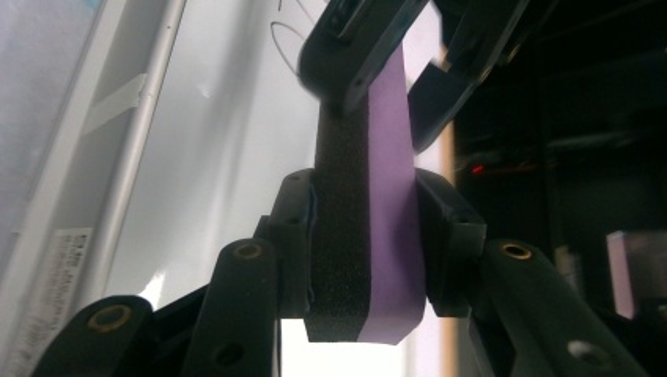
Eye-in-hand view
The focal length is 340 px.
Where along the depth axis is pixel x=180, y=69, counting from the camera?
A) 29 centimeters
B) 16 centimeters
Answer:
B
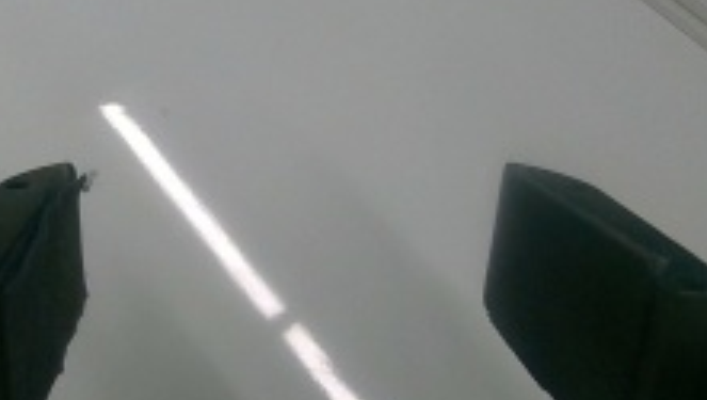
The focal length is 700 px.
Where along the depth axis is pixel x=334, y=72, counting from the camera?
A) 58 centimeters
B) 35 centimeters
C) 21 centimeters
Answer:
C
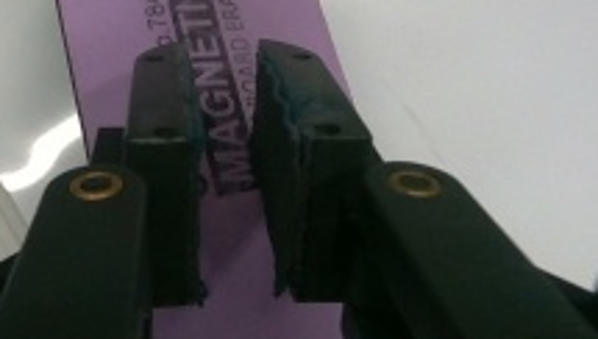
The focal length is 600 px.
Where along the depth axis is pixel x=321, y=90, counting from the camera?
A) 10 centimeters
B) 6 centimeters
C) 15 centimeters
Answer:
A
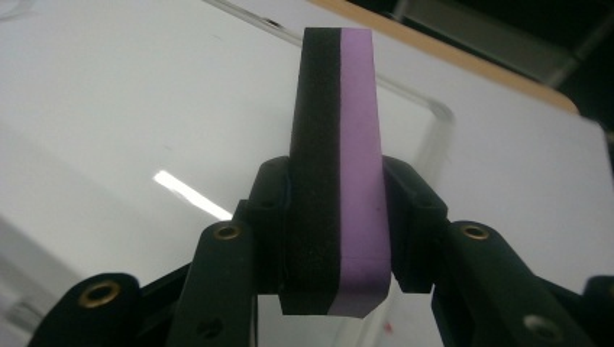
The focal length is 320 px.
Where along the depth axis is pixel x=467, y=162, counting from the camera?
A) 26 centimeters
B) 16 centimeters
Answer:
A
